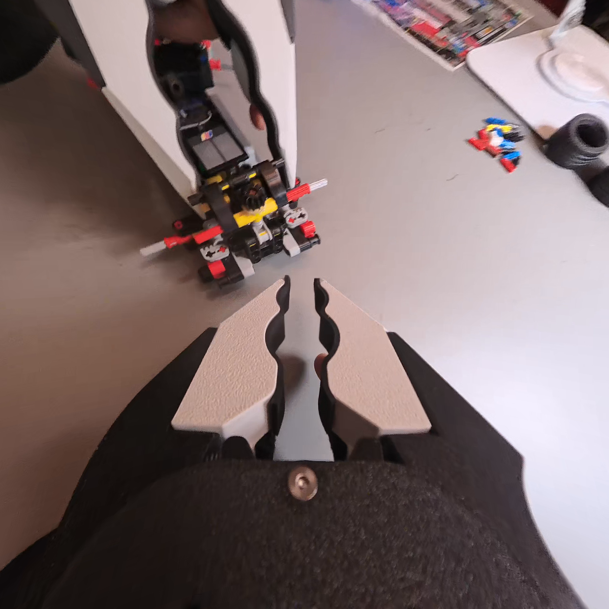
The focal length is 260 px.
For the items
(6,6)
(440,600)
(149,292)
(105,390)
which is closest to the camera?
(440,600)

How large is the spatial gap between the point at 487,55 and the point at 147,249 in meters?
0.418

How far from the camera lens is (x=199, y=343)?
89 millimetres

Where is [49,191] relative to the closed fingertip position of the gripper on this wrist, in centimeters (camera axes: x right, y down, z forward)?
(-18.1, -6.6, 2.8)

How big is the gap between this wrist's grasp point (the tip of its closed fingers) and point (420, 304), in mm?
91

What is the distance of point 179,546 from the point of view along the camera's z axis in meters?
0.042

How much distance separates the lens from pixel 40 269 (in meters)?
0.162

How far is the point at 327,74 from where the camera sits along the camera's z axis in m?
0.256

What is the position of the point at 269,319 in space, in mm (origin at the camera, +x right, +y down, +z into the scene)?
(-14, 6, 100)

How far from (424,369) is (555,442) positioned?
0.164m

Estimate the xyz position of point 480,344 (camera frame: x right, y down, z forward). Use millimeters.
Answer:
(123, 28, 179)

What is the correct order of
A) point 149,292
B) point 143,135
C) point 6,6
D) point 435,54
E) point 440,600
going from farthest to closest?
point 435,54, point 6,6, point 149,292, point 143,135, point 440,600

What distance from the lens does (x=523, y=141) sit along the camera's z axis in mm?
256

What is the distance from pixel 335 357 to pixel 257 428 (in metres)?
0.031

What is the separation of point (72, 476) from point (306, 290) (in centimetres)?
16.1

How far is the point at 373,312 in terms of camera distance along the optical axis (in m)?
0.178

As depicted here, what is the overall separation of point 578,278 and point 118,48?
324 millimetres

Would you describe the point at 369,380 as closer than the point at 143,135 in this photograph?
Yes

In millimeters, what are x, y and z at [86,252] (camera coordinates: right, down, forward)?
(-144, -34, 169)

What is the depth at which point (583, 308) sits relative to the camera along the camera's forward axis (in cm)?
19.9

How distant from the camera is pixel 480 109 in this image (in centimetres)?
26.5

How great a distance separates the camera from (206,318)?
16.4 centimetres

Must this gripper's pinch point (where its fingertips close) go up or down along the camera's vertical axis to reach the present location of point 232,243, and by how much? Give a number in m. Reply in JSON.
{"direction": "up", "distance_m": 0.023}

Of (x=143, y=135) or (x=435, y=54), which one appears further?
(x=435, y=54)

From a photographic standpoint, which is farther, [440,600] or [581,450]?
[581,450]

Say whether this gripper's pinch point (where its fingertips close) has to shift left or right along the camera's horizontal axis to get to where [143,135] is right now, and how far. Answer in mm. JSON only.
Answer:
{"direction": "left", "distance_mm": 74}

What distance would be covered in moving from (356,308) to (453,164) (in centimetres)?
21.6
